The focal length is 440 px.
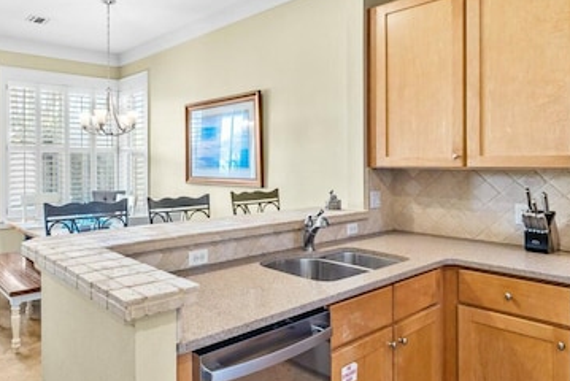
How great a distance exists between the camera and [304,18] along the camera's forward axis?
3833mm

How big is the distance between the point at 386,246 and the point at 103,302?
1922 mm

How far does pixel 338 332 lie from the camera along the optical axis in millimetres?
1755

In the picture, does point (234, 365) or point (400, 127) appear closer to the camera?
point (234, 365)

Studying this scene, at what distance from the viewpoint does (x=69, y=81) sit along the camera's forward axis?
17.6 feet

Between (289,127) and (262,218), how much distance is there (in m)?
1.62

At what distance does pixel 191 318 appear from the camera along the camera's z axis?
1.40 meters

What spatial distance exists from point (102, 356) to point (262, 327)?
0.51 meters

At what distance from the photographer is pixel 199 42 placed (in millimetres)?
4798

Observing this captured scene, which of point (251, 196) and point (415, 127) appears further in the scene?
point (251, 196)

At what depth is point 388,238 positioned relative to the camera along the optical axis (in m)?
3.02

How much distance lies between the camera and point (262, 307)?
1.54 meters

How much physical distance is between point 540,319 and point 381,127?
1327 millimetres

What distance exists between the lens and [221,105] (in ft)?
14.9

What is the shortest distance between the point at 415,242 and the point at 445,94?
0.88 meters

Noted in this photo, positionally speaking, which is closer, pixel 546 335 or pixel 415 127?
pixel 546 335

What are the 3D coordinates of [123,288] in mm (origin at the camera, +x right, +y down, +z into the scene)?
(-440, 264, 1146)

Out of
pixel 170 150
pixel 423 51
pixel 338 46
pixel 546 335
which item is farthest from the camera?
pixel 170 150

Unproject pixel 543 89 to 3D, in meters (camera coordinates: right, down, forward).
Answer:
(1.23, -0.50, 2.44)

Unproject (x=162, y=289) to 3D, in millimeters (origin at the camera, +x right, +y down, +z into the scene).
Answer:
(-330, 264, 1150)

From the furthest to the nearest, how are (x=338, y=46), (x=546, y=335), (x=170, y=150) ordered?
(x=170, y=150), (x=338, y=46), (x=546, y=335)

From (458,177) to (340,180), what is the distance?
89 cm

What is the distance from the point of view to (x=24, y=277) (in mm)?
3214
